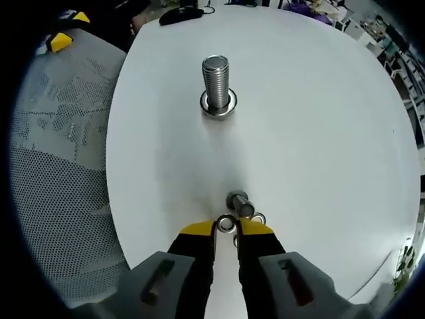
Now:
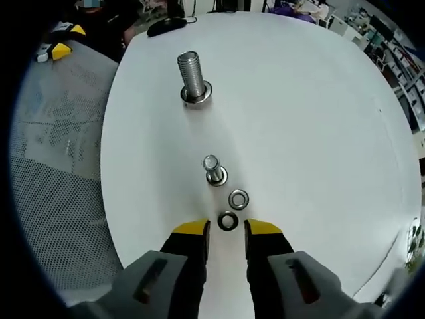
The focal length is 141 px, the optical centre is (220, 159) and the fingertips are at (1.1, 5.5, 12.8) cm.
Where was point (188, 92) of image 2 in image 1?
[209, 100]
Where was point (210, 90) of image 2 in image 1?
[235, 100]
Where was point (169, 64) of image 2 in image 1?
[183, 57]
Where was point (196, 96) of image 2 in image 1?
[219, 106]
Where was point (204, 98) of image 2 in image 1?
[228, 110]
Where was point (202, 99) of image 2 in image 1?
[225, 111]
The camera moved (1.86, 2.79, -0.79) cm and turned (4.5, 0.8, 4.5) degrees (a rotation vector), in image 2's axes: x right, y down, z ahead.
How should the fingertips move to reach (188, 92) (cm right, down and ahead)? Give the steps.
Match in image 1: (209, 100)
Lens distortion: too large to triangulate
Estimated depth ≈ 13.9 cm
Right of the camera ≈ -3.5 cm
Down from the camera ≈ -7.4 cm
From the fingertips = (right, down, depth) - fingertips = (-3.5, -7.4, 13.9) - (1.1, 5.5, 12.8) = (-4.6, -12.9, 1.1) cm
Would closing now pinch that exact spot? no
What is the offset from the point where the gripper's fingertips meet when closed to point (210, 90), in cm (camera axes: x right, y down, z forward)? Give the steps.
Match in image 1: (235, 100)
Lens distortion: too large to triangulate
Estimated depth ≈ 14.5 cm
Right of the camera ≈ -1.1 cm
Down from the camera ≈ -7.8 cm
From the fingertips = (right, down, depth) - fingertips = (-1.1, -7.8, 14.5) - (1.1, 5.5, 12.8) = (-2.2, -13.3, 1.7) cm
Would closing now pinch that exact spot? no
